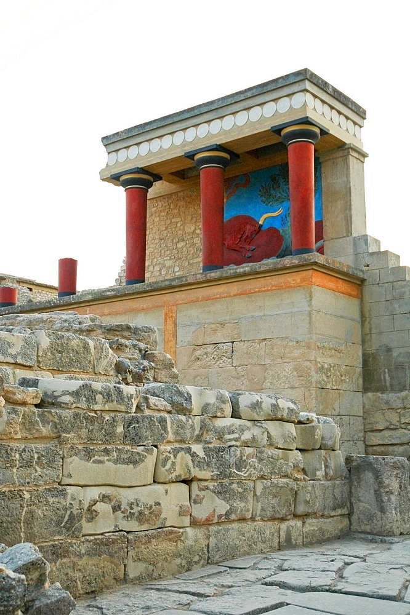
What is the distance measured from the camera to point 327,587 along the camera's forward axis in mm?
3949

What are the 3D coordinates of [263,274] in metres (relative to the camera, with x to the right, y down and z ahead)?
(0.91, -0.51, 10.43)

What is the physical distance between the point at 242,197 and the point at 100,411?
32.2 feet

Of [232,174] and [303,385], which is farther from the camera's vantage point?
[232,174]

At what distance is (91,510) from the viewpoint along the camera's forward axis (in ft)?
13.1

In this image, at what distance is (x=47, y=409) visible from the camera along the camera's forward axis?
392 centimetres

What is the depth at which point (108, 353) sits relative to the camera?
5.54 meters

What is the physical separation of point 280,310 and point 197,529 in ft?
19.1

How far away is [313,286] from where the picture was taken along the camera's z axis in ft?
32.7

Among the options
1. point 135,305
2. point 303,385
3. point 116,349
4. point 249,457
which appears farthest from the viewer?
point 135,305

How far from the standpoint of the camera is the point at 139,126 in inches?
525

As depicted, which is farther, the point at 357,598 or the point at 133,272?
the point at 133,272

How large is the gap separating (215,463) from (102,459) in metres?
1.11

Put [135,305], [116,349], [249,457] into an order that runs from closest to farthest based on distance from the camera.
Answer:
1. [249,457]
2. [116,349]
3. [135,305]

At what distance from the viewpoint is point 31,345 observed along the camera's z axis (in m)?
5.06

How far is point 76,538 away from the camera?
3877 mm

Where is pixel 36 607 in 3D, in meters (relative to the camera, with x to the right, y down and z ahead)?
(-0.72, 1.28, 2.89)

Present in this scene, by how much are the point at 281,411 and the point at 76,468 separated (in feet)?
7.52

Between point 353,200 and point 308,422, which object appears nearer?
point 308,422

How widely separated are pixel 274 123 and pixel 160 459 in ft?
26.9

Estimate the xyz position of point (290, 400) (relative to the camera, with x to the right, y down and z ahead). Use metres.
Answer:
(0.76, 0.83, 6.04)

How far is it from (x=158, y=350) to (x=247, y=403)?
6175 mm

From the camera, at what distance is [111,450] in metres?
4.15
